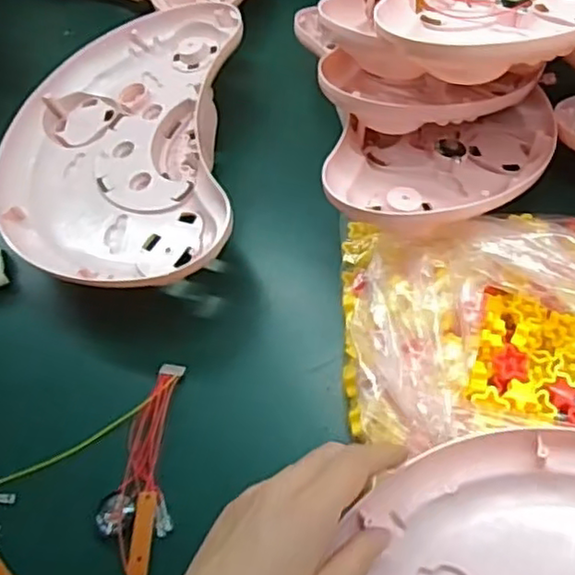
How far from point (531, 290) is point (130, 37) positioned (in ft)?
1.62

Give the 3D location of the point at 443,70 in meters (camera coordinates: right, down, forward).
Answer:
(0.104, -0.145, 0.404)

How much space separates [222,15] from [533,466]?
52.4 cm

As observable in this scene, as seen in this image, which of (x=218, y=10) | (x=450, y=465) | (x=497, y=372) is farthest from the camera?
(x=218, y=10)

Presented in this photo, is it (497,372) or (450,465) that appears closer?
(450,465)

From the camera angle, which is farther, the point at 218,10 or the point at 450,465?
the point at 218,10

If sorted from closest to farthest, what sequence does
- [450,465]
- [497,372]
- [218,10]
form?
[450,465] < [497,372] < [218,10]

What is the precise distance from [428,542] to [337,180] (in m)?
0.26

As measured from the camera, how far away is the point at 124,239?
1.908ft

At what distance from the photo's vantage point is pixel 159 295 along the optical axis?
2.017ft

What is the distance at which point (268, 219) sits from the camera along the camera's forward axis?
0.68 metres

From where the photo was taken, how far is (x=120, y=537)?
487 mm

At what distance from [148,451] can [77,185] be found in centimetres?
28.3

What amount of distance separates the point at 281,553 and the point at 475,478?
0.430 ft

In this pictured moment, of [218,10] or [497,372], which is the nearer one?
[497,372]

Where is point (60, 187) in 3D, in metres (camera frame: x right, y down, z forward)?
(-0.216, -0.101, 0.652)

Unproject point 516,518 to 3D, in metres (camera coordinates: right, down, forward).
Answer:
(0.140, 0.137, 0.401)

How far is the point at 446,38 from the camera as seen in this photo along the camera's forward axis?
449 mm

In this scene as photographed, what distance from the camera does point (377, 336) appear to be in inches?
18.06

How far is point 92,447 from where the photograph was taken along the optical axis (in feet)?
1.73

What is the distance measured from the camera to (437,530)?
41.0 cm

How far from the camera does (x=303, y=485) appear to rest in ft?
1.21

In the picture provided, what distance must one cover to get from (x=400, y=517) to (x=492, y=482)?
60 mm
